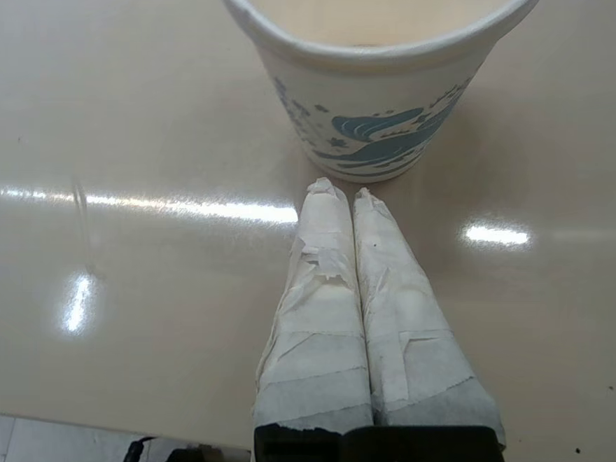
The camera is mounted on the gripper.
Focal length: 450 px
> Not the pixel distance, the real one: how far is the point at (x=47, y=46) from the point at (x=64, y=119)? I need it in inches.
approximately 1.5 inches
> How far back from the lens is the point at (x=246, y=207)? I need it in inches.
approximately 6.9 inches
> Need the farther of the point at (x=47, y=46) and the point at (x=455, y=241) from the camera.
the point at (x=47, y=46)
